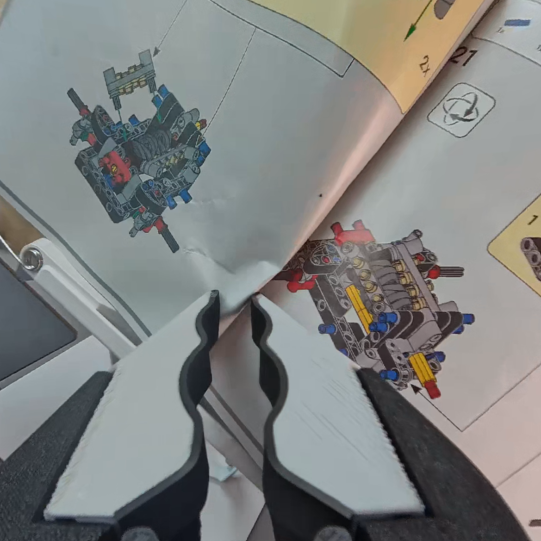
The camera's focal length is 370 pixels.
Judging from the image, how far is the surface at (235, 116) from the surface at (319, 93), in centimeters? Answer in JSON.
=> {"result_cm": 3.2}
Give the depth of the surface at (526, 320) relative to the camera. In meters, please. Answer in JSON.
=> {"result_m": 0.139}
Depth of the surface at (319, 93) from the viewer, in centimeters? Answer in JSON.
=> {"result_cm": 14.8}
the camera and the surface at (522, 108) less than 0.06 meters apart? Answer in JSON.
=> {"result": false}
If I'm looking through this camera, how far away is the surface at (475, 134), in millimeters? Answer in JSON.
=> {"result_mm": 149}
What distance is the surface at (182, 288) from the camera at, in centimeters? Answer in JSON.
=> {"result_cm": 15.9}
